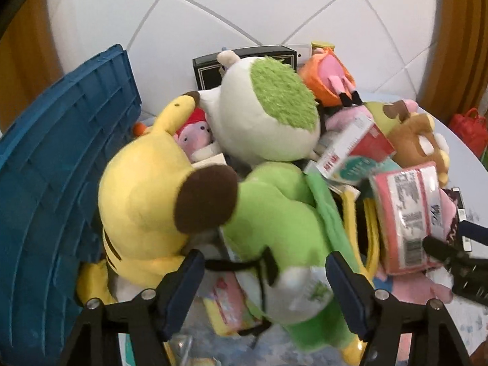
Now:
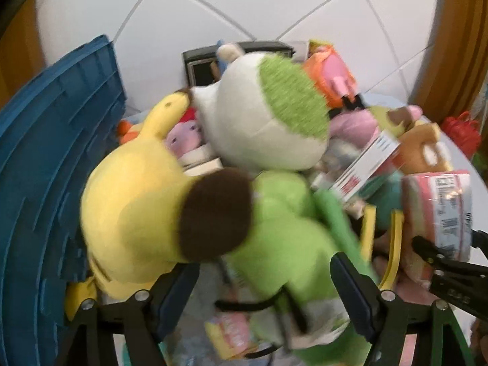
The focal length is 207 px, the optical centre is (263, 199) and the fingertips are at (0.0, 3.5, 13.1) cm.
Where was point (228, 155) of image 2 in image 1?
[231, 149]
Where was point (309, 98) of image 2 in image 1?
[296, 94]
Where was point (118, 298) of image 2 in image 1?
[128, 280]
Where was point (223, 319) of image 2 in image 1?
[220, 297]
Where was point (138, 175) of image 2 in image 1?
[147, 166]
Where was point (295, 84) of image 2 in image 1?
[282, 82]
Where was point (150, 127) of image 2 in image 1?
[160, 124]
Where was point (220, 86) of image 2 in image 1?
[221, 88]
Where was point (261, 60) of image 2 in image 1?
[252, 63]
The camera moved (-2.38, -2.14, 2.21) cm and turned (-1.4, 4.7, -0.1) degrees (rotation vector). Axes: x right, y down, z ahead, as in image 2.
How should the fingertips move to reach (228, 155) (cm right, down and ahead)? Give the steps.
In image 1: (231, 149)
Lens distortion: small
With the camera's turn undone = (231, 149) rotated by (1.4, -4.7, 0.1) degrees = (213, 143)
Parallax in x = 213 - 228 = -15 px
Pixels from centre = 213 - 263 = -50 px
Depth = (focal length * move right - pixels from centre * move ahead) / parallax = (207 * (-2.38) - (-50) * 2.21) / (-15) = (-492.66 - (-110.5)) / (-15) = -382.16 / (-15) = 25.5 cm
Right of the camera ~ -4.3 cm
Down from the camera ~ -5.6 cm
From the fingertips = (right, down, depth) - fingertips = (-4.3, -5.6, 25.5) - (0.0, 3.5, 13.1) = (-4.3, -9.1, 12.4) cm
Between the fingers? no
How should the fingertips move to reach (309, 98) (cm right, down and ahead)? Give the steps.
In image 1: (296, 94)
Lens distortion: noticeable, but triangulation still works here
With the camera's turn undone = (296, 94) rotated by (1.4, -4.7, 0.1) degrees = (279, 89)
Parallax in x = 279 - 309 = -30 px
Pixels from centre = 279 - 263 = 16 px
Depth = (focal length * move right - pixels from centre * move ahead) / parallax = (207 * (-2.38) - 16 * 2.21) / (-30) = (-492.66 - 35.36) / (-30) = -528.02 / (-30) = 17.6 cm
Right of the camera ~ 4.4 cm
Down from the camera ~ -9.6 cm
From the fingertips = (right, down, depth) - fingertips = (4.4, -9.6, 17.6) - (0.0, 3.5, 13.1) = (4.4, -13.1, 4.5) cm
Between the fingers? no
